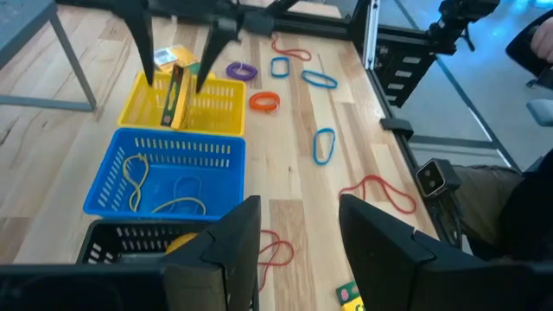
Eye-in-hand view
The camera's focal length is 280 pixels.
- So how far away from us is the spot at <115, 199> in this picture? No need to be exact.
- 31 centimetres.
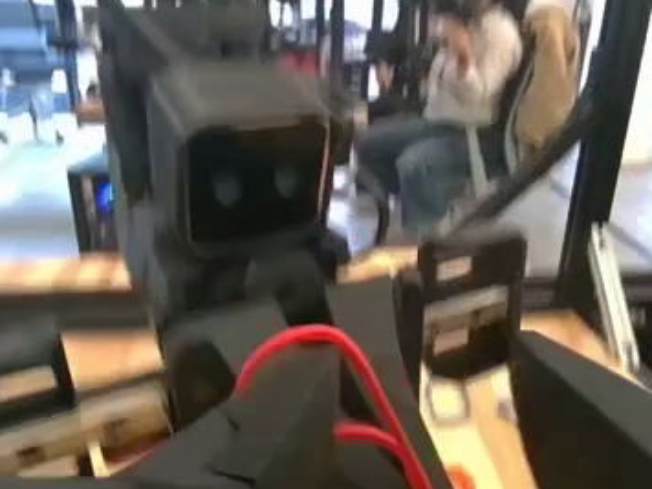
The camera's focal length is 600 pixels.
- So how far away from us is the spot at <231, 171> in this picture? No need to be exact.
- 17 centimetres.
